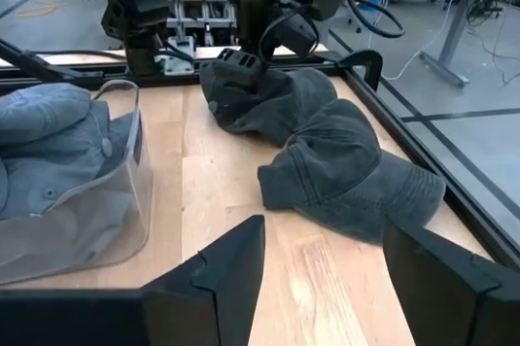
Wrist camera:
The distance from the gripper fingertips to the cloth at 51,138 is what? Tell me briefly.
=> Estimated at 24 centimeters.
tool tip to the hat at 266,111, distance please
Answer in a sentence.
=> The hat at 266,111 is 34 centimeters away.
